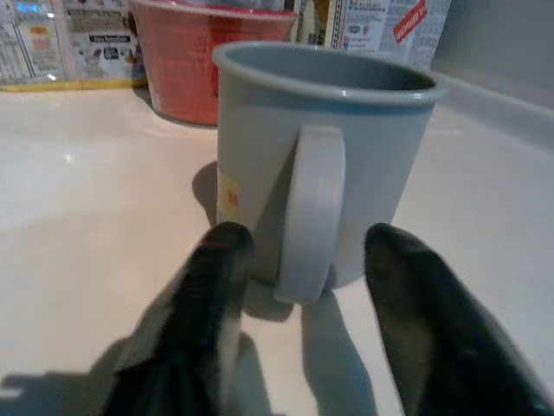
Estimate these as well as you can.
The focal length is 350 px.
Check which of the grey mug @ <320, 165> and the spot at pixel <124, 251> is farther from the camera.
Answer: The spot at pixel <124, 251>.
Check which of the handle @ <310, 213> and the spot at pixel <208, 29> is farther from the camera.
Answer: The spot at pixel <208, 29>.
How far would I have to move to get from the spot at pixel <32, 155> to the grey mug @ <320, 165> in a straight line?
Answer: 19.8cm.
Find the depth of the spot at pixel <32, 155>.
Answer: 21.1cm.
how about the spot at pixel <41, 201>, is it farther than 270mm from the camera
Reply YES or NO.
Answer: NO.
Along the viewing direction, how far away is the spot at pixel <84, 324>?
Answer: 12.3cm.
